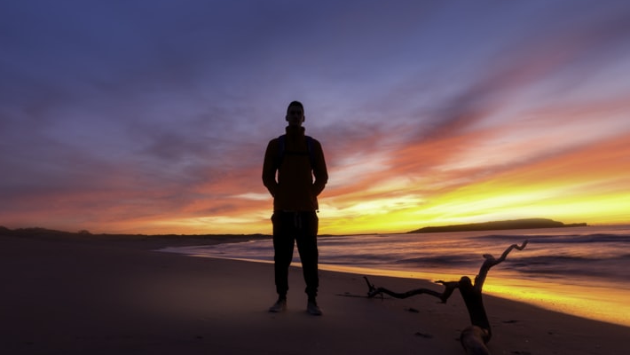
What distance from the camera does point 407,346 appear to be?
2.96 metres

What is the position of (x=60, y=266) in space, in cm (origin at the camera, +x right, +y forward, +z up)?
(-413, 663, -146)

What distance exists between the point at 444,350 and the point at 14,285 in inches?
175

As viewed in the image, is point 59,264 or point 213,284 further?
point 59,264

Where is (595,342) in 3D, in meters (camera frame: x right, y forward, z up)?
(2.31, 3.40, -1.36)

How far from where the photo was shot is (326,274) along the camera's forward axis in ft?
29.6

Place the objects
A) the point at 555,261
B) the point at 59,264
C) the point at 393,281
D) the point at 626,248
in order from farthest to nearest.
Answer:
the point at 626,248, the point at 555,261, the point at 393,281, the point at 59,264

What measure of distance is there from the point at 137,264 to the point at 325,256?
1361cm

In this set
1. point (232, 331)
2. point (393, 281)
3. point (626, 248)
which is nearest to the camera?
point (232, 331)

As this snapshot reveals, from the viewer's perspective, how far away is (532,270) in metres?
12.4

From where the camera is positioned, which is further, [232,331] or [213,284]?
[213,284]

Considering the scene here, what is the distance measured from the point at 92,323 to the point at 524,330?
12.1 ft

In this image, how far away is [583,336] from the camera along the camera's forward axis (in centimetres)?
360

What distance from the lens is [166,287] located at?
5125mm

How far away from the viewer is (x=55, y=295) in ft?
13.1

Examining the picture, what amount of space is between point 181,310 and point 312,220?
1.56m

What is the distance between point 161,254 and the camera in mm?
12450

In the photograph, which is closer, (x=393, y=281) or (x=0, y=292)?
(x=0, y=292)

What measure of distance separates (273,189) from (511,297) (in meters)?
4.32

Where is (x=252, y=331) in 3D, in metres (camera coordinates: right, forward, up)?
(-0.47, 3.08, -1.17)

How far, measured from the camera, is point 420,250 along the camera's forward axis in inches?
838

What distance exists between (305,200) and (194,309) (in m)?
1.52

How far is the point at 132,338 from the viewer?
8.69ft
